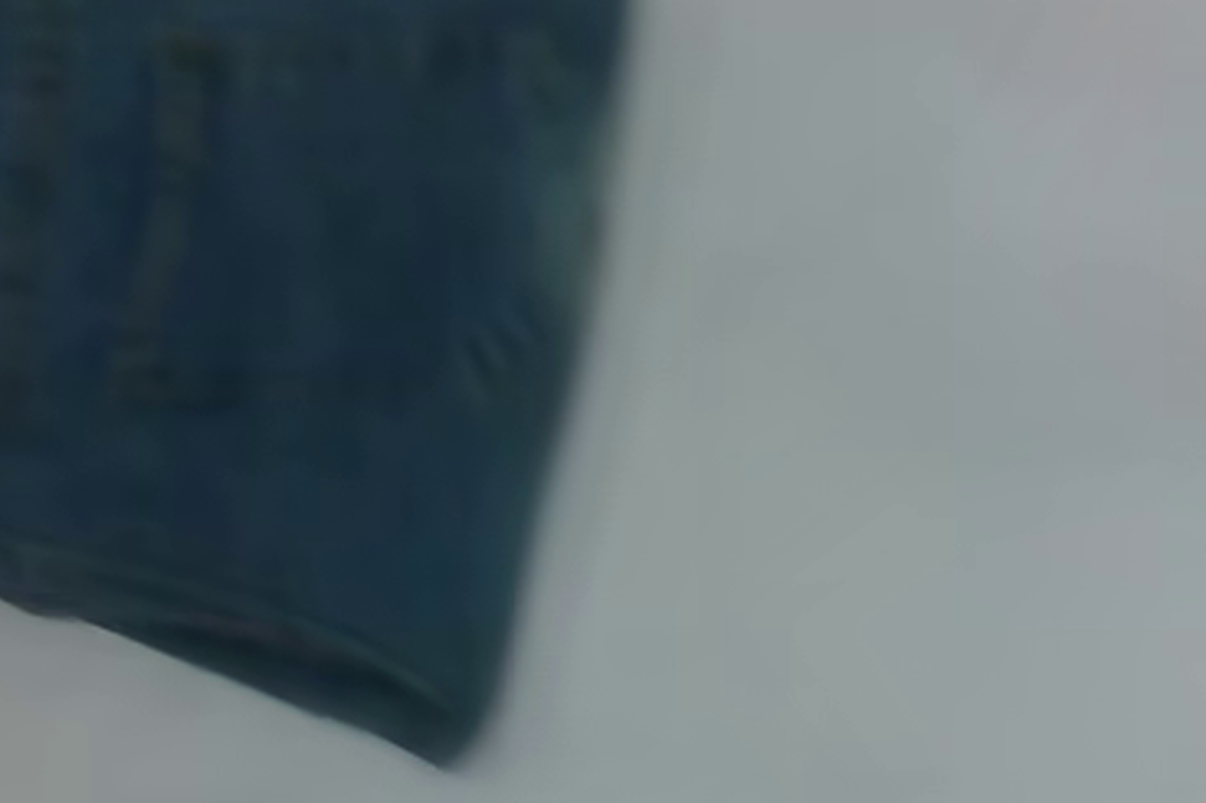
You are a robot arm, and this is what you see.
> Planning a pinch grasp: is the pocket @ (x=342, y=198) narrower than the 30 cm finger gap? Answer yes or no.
Yes
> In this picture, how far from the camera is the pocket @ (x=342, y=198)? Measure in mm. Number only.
598
